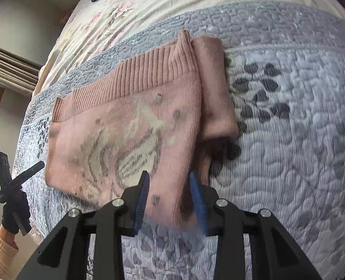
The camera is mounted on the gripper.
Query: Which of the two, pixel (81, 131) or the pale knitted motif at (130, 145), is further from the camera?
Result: Pixel (81, 131)
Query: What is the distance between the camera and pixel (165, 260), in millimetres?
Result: Approx. 156 millimetres
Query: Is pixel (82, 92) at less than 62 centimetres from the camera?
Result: Yes
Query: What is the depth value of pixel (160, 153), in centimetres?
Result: Approx. 17.5 centimetres
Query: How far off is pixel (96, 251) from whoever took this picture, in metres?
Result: Approx. 0.042 metres
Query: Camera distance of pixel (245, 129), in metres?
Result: Approx. 0.153 metres
